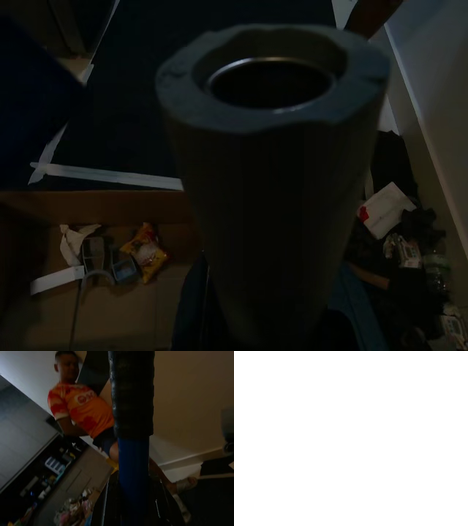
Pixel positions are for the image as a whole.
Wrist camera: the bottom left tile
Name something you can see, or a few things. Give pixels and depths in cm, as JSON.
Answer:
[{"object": "blue shaft", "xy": [132, 460], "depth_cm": 7.2}]

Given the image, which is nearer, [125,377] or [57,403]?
[125,377]

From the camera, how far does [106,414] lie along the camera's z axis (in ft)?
3.531

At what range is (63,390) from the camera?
1027mm

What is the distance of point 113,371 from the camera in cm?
7.1

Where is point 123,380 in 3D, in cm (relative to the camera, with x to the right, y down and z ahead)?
(0.2, -2.6, 6.7)

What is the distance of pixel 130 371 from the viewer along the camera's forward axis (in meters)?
0.065

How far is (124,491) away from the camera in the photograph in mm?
79

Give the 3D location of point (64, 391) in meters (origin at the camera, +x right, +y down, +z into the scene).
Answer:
(-0.375, -0.325, 1.026)

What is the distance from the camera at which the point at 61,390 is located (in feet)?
3.373

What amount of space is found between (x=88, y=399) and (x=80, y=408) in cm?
9.1

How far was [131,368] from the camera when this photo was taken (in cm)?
6.5

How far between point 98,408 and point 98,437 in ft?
0.691

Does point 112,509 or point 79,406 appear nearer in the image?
point 112,509

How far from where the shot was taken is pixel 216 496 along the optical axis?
91.9cm

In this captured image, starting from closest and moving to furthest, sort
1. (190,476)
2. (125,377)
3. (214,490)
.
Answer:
(125,377) → (214,490) → (190,476)

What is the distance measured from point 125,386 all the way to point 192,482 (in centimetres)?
125.6
